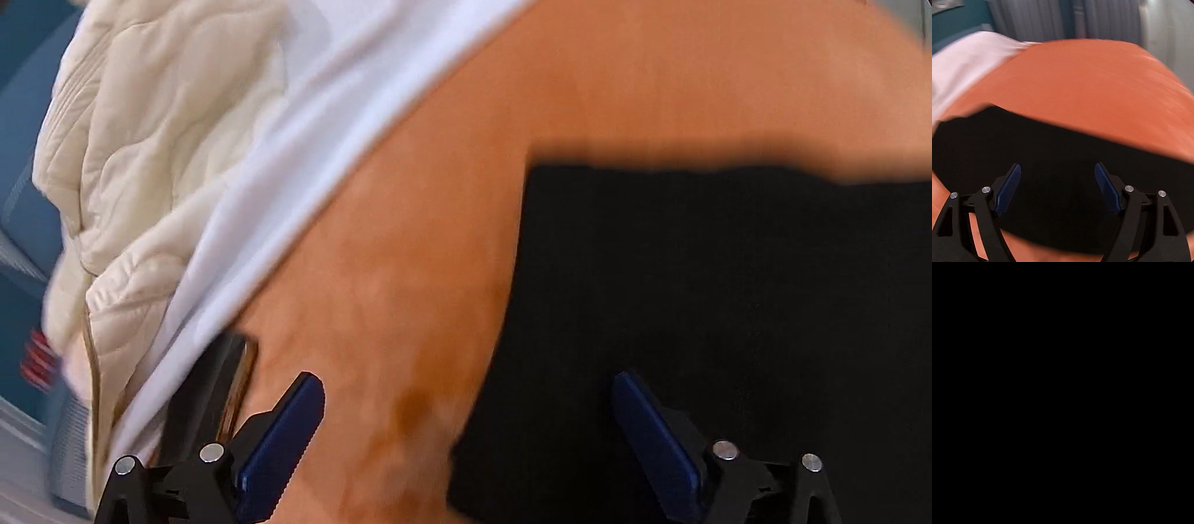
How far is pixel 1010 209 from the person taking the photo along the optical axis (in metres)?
0.126

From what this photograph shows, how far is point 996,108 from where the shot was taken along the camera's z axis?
259 millimetres

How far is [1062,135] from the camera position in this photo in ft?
0.644

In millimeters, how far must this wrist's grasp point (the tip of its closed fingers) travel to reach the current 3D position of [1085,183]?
44

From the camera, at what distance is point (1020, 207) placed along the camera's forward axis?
127mm

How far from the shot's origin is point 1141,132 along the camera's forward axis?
18.8cm

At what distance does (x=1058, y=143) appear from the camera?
0.186 meters

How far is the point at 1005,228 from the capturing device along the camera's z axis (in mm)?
109

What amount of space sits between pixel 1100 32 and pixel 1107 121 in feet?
5.864

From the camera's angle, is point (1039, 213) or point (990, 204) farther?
point (1039, 213)

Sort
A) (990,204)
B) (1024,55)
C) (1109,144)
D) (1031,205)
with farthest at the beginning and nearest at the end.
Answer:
(1024,55), (1109,144), (1031,205), (990,204)

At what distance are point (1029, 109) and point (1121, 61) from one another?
18.47 inches

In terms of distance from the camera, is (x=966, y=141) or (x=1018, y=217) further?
(x=966, y=141)

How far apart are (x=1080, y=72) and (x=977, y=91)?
0.438 m

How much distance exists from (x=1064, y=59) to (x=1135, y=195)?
0.583m

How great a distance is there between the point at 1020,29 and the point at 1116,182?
2.295 metres

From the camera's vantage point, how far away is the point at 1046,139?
0.636 feet

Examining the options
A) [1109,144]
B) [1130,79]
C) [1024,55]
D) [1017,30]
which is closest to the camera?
[1109,144]

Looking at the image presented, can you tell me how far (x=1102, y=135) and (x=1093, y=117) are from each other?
46mm

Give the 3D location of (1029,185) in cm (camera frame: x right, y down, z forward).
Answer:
(-4.4, 7.1, 14.8)

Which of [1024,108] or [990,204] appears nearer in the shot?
[990,204]

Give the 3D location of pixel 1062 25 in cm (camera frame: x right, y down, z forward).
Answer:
(1.1, -152.5, 131.9)

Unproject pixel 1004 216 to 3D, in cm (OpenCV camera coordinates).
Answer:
(-7.4, 11.1, 11.9)

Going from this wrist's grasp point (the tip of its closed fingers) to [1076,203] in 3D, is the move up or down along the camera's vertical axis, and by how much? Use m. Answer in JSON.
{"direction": "down", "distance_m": 0.048}

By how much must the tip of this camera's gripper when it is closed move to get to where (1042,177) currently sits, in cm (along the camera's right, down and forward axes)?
(-2.2, 2.5, 2.4)

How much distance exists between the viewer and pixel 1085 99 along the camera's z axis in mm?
270

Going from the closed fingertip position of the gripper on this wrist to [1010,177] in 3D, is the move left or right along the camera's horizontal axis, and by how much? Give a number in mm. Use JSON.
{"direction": "left", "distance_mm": 37}
